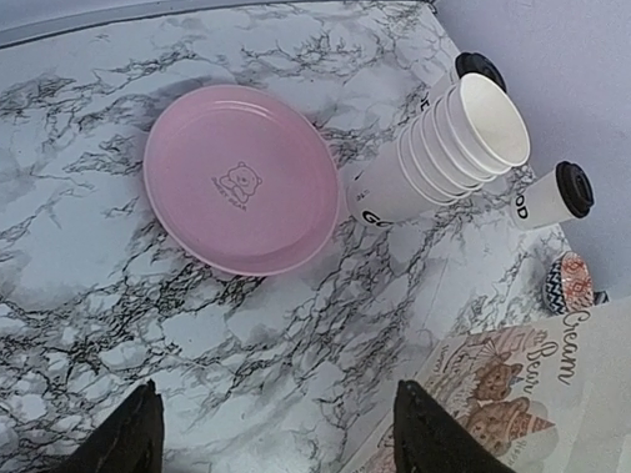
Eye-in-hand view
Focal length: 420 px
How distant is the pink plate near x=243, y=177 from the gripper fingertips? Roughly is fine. 33 centimeters
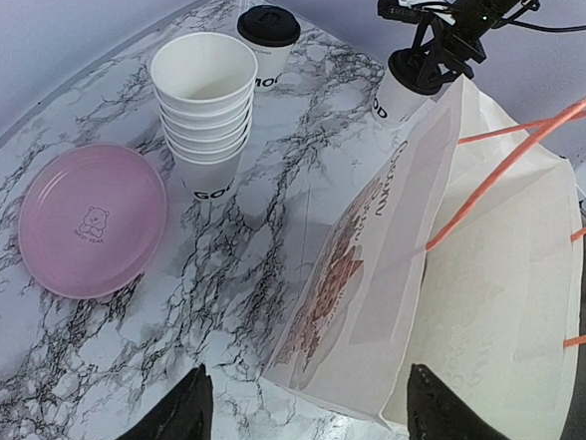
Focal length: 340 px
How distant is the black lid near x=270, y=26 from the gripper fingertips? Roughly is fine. 44 centimeters
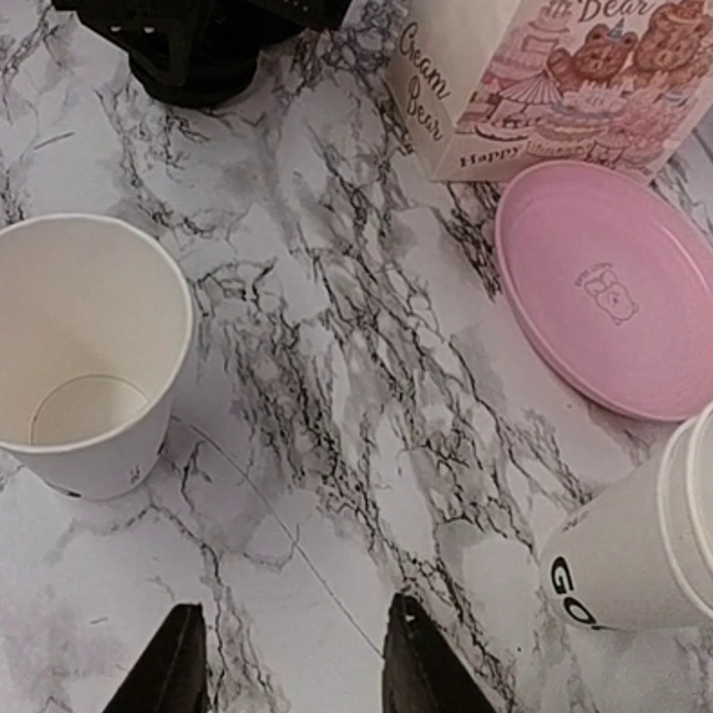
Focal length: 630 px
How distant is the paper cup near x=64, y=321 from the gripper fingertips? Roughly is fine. 19 centimeters
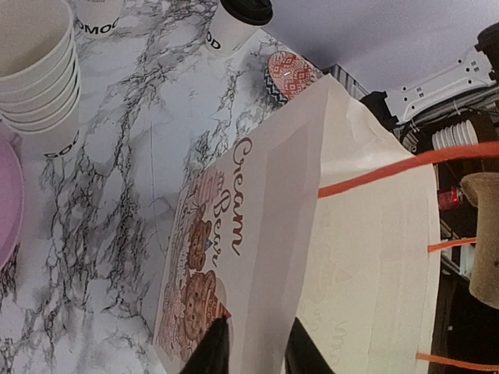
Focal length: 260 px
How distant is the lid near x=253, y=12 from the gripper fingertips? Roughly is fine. 40 centimeters
